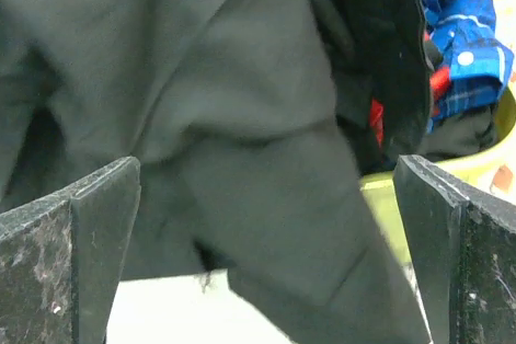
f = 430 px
Q1. Before grasping the yellow-green bin located at column 508, row 128, should you move the gripper right? Return a boolean.
A1. true

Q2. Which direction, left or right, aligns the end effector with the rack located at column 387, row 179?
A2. I don't see the rack anywhere in the frame.

